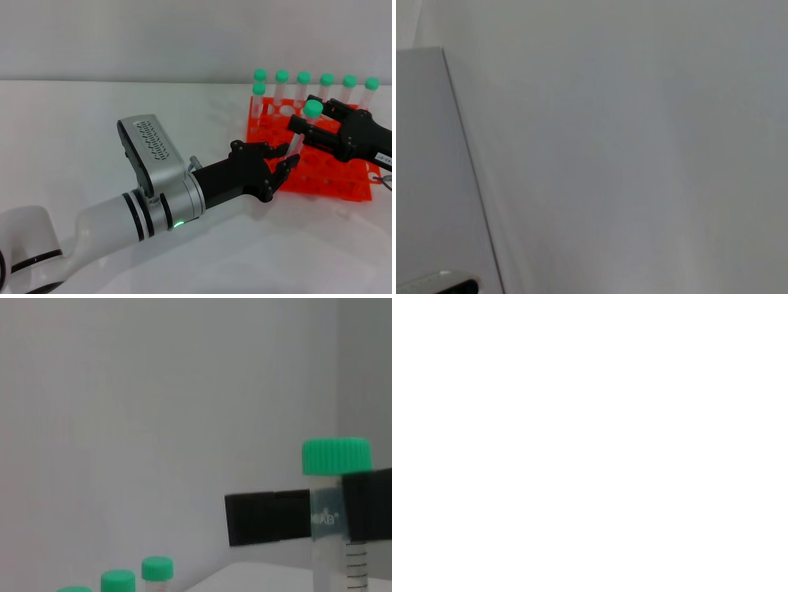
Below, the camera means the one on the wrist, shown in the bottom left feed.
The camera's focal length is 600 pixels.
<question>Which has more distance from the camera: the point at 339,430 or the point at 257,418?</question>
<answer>Looks like the point at 339,430.</answer>
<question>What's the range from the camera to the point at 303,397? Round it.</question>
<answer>Looks like 0.96 m.</answer>
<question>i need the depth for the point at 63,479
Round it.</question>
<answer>Around 0.53 m.</answer>
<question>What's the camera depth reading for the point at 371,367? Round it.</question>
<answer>It's 1.02 m away.</answer>
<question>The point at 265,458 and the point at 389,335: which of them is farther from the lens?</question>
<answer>I'd go with the point at 389,335.</answer>
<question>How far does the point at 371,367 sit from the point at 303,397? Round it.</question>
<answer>Approximately 0.15 m.</answer>
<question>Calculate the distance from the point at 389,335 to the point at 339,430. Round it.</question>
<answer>They're about 0.18 m apart.</answer>
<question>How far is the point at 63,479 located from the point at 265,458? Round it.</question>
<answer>It comes to 0.39 m.</answer>
